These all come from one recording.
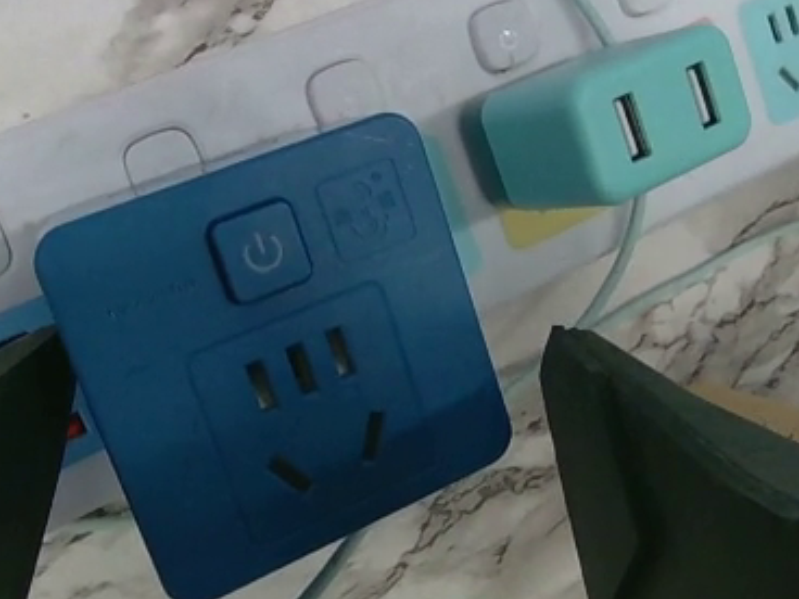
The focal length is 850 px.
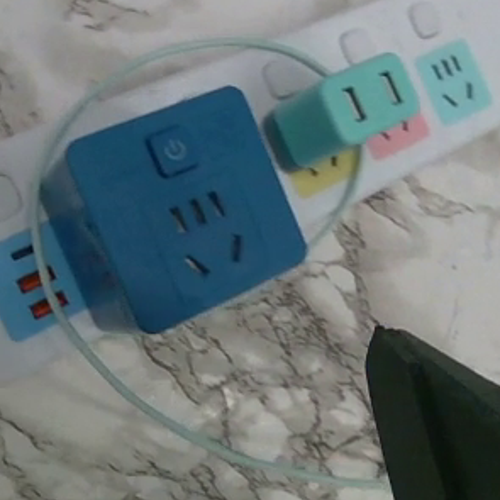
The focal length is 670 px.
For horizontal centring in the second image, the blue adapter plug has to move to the right.
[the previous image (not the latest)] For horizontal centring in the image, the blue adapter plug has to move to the right.
